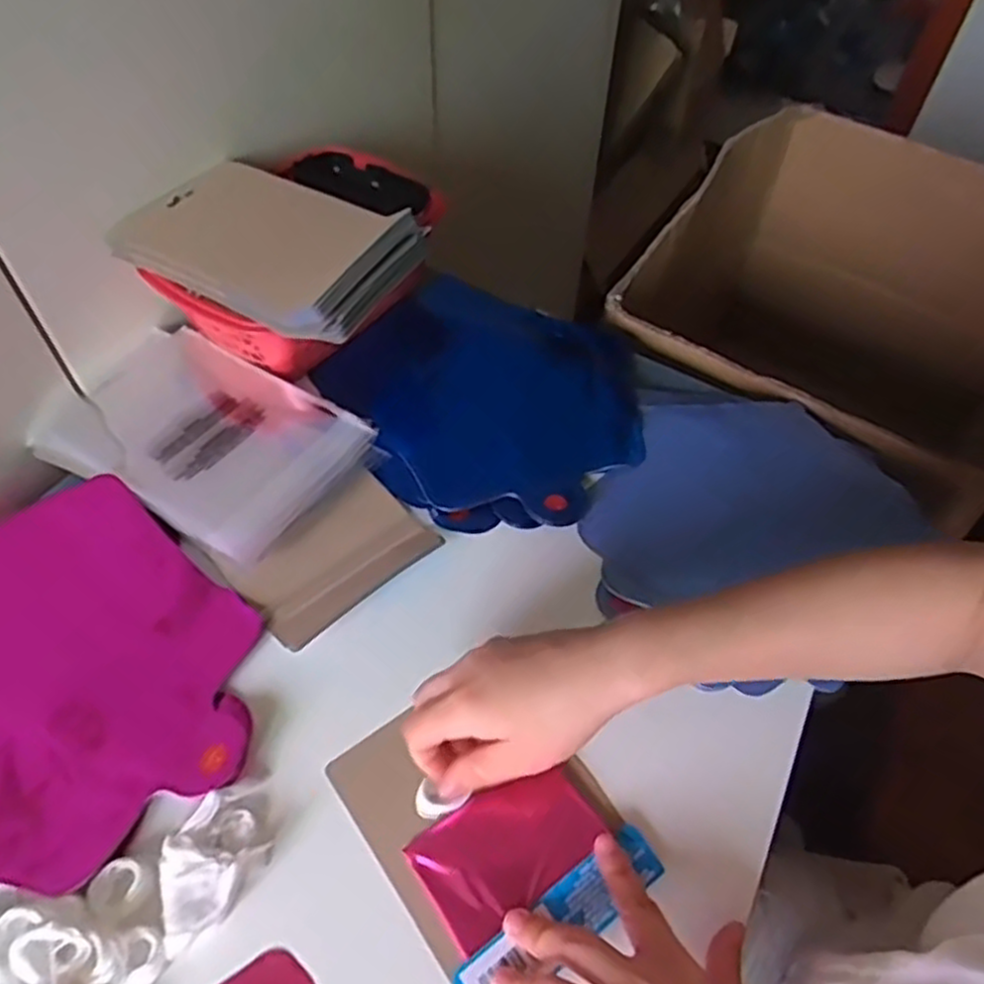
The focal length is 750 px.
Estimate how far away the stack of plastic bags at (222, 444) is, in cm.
51.9
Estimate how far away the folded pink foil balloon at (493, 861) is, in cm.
39.2
